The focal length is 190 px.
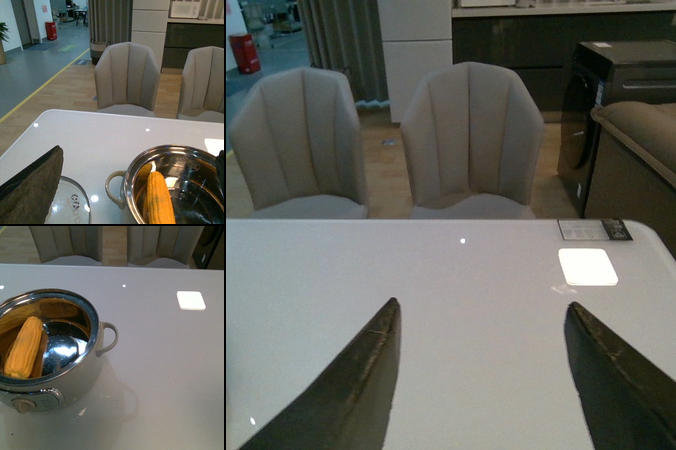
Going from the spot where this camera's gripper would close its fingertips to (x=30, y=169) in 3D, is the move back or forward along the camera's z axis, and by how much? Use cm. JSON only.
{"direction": "back", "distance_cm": 2.1}

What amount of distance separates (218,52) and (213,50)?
3.8 cm

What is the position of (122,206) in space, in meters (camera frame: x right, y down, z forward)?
(0.020, 0.172, 0.336)

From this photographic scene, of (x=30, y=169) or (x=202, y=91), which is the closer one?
(x=30, y=169)

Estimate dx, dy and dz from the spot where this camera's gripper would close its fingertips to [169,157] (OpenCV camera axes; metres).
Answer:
(0.112, 0.078, 0.303)

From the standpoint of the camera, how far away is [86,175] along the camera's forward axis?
0.54m

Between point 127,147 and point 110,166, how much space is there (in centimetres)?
10.6

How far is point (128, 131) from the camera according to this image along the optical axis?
72.0 centimetres

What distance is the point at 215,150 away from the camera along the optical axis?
0.62 metres

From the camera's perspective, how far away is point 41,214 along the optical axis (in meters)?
0.08

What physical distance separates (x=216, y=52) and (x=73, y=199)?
4.135 feet

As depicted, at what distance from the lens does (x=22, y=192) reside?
6.8cm

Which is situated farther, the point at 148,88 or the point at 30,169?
the point at 148,88

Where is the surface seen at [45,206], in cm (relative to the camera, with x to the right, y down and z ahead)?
(-3.0, 4.2, 8.3)

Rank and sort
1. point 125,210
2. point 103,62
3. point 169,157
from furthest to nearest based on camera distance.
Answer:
point 103,62
point 169,157
point 125,210

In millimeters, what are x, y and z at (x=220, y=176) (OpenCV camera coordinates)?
(56, 33, 92)

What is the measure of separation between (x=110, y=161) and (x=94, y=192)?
121 mm

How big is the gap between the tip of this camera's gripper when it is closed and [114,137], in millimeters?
594

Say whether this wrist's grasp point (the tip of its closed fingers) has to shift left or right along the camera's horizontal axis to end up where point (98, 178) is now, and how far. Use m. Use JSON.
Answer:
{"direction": "left", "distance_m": 0.052}

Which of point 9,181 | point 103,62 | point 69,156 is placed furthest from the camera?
point 103,62

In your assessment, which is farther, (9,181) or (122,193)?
(122,193)

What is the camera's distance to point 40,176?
3.06 inches

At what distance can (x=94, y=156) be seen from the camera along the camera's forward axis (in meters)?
0.60

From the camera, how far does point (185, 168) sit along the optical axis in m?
0.40

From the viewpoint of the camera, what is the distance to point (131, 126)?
751mm

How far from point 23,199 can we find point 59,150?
0.03m

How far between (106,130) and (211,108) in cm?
102.8
